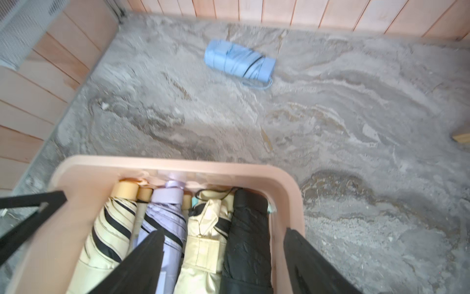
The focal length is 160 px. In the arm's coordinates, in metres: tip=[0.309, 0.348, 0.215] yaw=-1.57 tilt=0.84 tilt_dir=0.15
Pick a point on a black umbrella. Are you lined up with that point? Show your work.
Black umbrella: pixel (247, 260)
Spot straight below the gripper: (242, 225)
Offset right in the image ≈ 0.005 m
Offset up in the image ≈ -0.034 m
Image right, in the arm's axes = (cos(yaw), sin(yaw)) = (cos(-1.57), sin(-1.57)) = (0.001, -1.000)
Image up, in the arm's axes = (-sin(yaw), cos(yaw)) = (1.000, 0.001)
Move = offset right * image right + offset up * image up = 0.005 * (0.001, -1.000) + (-0.034) * (1.000, 0.001) = (-0.034, -0.005) m
New position = tip + move = (0.309, 0.348) + (-0.034, -0.005) = (0.275, 0.343) m
Length of the move = sqrt((-0.034)^2 + (-0.005)^2) = 0.034 m
Lined up (within 0.02 m)? 0.034 >= 0.02, so no
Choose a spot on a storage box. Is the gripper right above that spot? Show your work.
Storage box: pixel (87, 176)
Spot straight below the gripper: (242, 225)
Offset right in the image ≈ -0.208 m
Offset up in the image ≈ 0.055 m
Image right, in the arm's axes = (cos(yaw), sin(yaw)) = (cos(-1.57), sin(-1.57)) = (0.001, -1.000)
Image up, in the arm's axes = (-sin(yaw), cos(yaw)) = (1.000, 0.001)
Move = offset right * image right + offset up * image up = -0.208 * (0.001, -1.000) + 0.055 * (1.000, 0.001) = (0.055, 0.208) m
New position = tip + move = (0.309, 0.348) + (0.055, 0.208) = (0.364, 0.556) m
Length of the move = sqrt(0.055^2 + 0.208^2) = 0.215 m
Lined up (within 0.02 m)? 0.215 >= 0.02, so no
